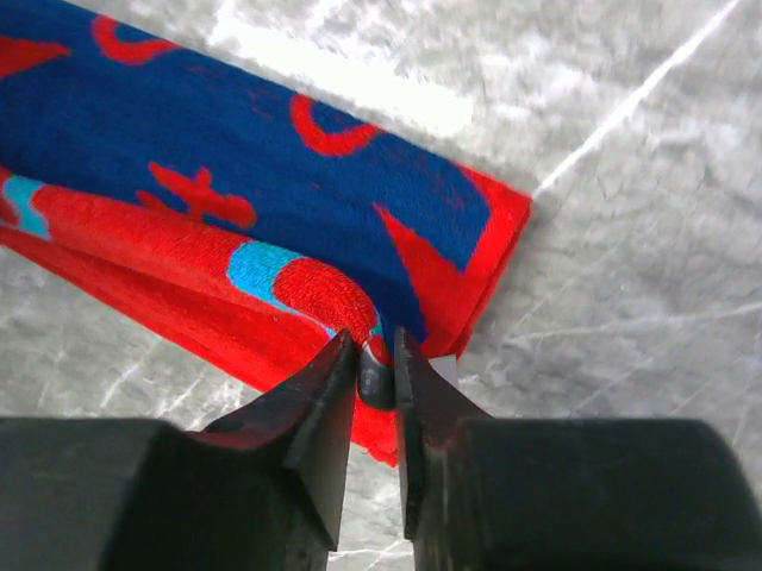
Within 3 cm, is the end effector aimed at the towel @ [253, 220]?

No.

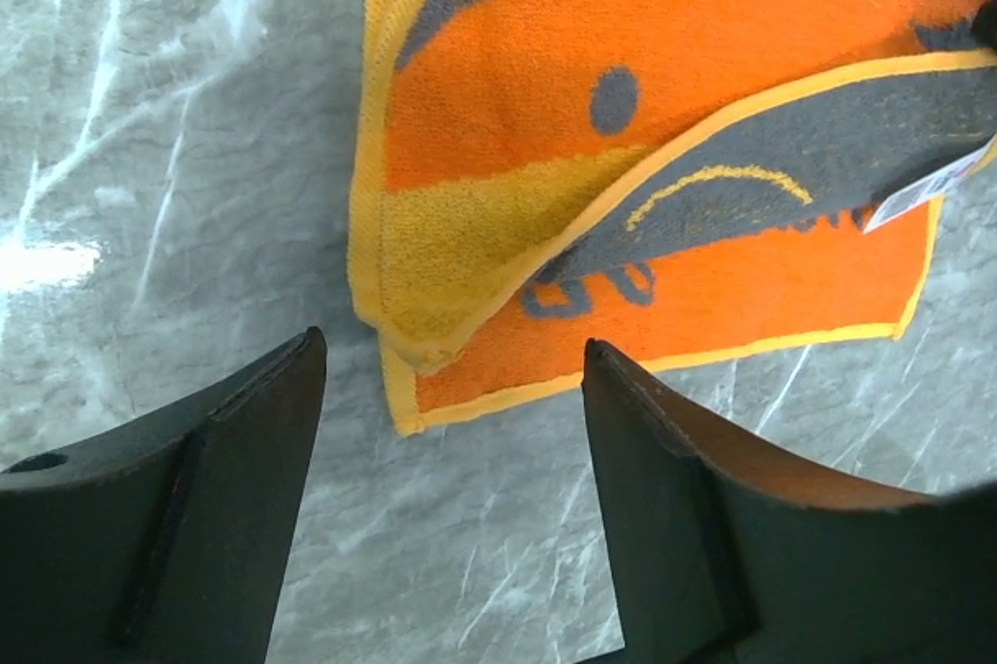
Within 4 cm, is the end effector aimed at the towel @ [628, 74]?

No.

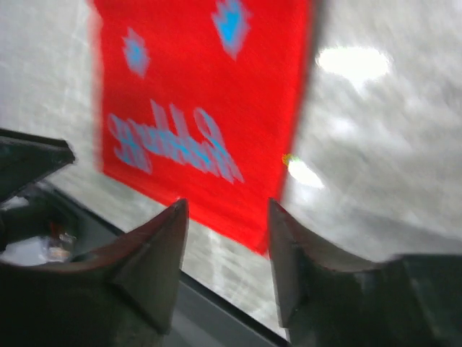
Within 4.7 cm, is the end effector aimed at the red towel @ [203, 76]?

Yes.

